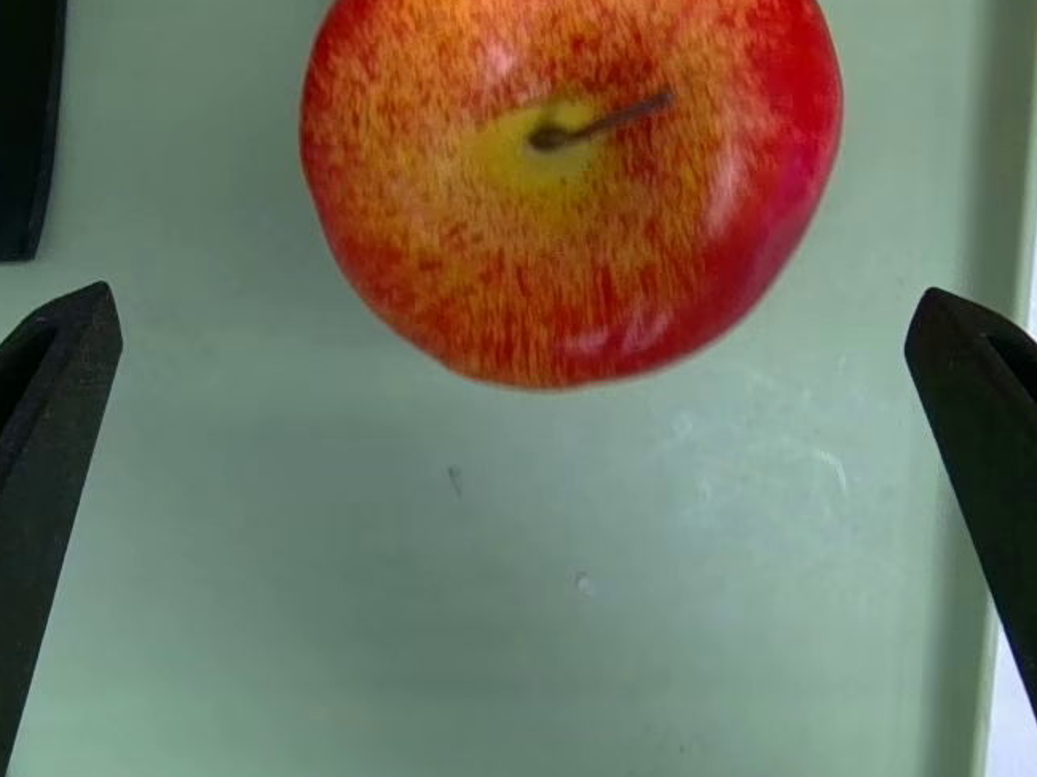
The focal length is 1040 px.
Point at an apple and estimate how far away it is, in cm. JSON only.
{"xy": [571, 112], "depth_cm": 13.7}
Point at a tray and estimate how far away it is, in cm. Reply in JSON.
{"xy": [514, 654], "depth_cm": 22.4}
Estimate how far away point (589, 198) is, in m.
0.139
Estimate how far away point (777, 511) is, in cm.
21.3
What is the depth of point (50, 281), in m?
0.211
